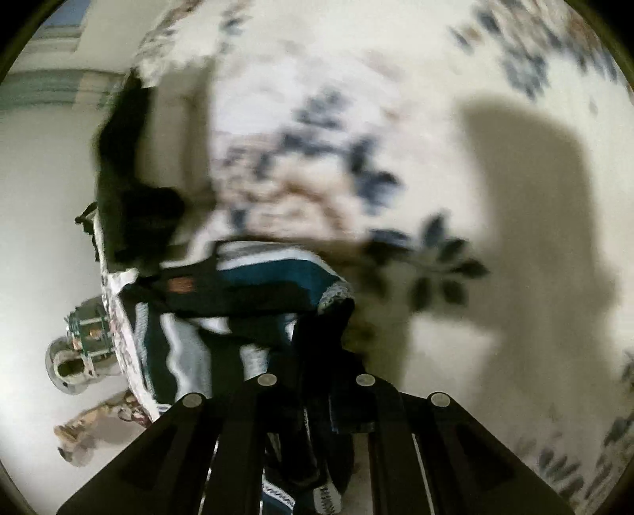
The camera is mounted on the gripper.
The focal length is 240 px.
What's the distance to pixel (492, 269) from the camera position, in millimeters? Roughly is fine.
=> The camera is 91 millimeters from pixel (492, 269).
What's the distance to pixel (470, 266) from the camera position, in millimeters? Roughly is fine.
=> The camera is 97 millimeters from pixel (470, 266).
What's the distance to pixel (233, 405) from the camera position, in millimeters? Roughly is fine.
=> The camera is 67 millimeters from pixel (233, 405).
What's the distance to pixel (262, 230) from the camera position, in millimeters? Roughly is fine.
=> The camera is 158 millimeters from pixel (262, 230).
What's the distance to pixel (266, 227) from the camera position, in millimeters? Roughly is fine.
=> The camera is 156 millimeters from pixel (266, 227).
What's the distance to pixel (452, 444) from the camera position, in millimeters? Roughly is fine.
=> The camera is 47 millimeters from pixel (452, 444).
